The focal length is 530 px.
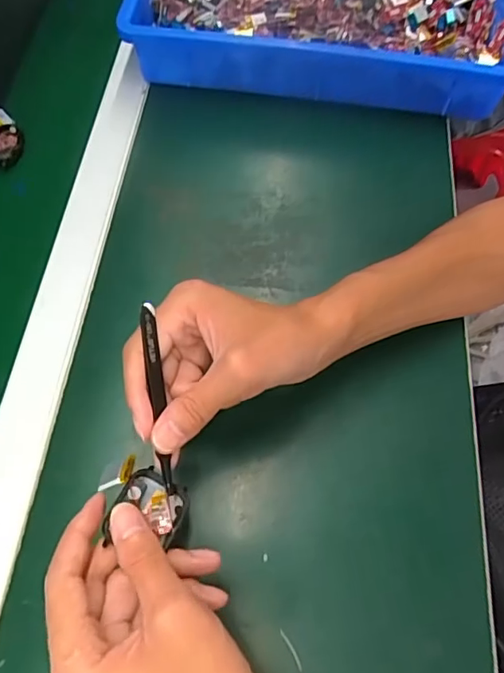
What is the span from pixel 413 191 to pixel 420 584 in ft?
1.070

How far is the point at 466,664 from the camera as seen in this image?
1.019 ft

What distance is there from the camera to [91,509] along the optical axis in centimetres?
28.1

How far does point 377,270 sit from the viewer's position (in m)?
0.354

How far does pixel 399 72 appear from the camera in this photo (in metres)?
0.477

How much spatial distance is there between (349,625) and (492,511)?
15.9 cm

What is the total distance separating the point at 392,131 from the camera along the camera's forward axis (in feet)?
1.684

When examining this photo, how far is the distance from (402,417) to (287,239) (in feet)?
0.578

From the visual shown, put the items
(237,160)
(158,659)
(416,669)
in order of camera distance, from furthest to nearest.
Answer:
(237,160), (416,669), (158,659)

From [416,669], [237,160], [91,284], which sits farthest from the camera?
[237,160]

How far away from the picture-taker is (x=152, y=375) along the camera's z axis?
299 millimetres

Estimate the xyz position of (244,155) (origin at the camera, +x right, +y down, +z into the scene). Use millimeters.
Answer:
(-6, -166, 488)

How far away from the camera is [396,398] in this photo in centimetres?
38.5

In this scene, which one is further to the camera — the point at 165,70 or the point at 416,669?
the point at 165,70

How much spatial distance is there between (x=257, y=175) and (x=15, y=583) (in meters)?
0.366

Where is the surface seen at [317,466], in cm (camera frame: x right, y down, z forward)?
(4.5, 8.9, 36.3)

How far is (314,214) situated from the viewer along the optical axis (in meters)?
0.470

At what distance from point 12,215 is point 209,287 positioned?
0.298 meters

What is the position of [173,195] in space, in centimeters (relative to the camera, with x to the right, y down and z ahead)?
(-6.8, -12.3, 46.6)

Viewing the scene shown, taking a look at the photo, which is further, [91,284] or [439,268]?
[91,284]

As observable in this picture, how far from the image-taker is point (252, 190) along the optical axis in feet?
1.545

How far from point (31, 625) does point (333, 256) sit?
13.38 inches

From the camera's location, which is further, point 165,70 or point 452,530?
point 165,70
